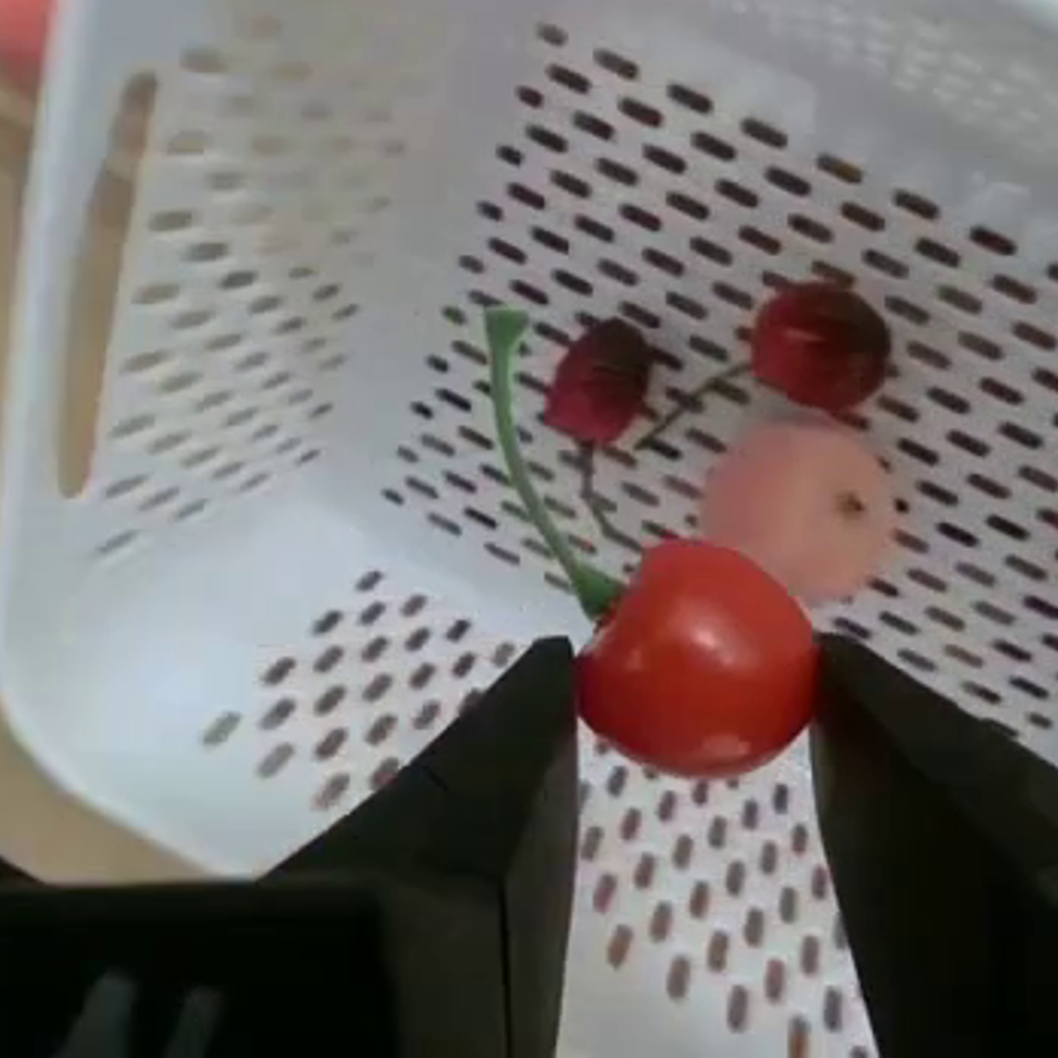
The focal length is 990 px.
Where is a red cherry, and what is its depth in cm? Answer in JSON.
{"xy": [697, 658], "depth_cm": 9.5}
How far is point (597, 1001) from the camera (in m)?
0.16
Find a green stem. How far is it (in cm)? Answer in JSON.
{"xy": [521, 451], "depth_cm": 20.4}
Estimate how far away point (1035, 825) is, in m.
0.06
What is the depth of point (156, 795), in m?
0.16
